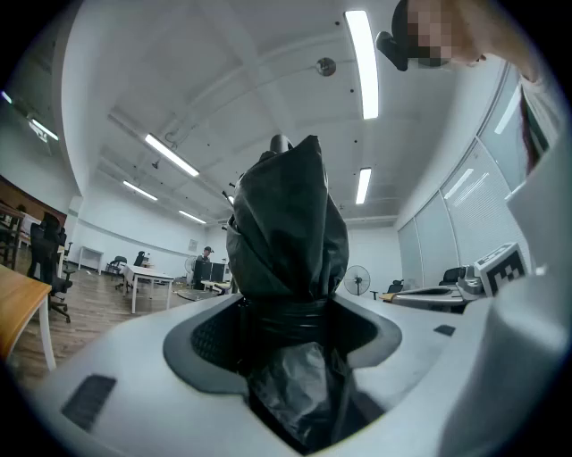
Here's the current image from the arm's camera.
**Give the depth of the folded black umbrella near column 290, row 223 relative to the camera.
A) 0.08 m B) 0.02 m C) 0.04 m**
A)

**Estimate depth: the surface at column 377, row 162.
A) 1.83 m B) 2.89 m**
B)

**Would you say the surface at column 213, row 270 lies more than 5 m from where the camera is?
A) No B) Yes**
A)

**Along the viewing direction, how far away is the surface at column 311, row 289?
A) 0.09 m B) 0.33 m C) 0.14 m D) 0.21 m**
A)

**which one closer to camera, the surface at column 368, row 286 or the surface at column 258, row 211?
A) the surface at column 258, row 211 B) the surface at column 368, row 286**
A)

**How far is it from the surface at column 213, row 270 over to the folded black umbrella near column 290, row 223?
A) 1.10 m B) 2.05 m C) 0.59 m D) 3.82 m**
D)

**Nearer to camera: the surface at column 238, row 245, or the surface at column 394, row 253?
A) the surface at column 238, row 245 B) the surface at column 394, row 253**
A)

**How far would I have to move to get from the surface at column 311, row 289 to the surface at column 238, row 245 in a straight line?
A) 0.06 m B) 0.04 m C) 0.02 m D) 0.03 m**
A)

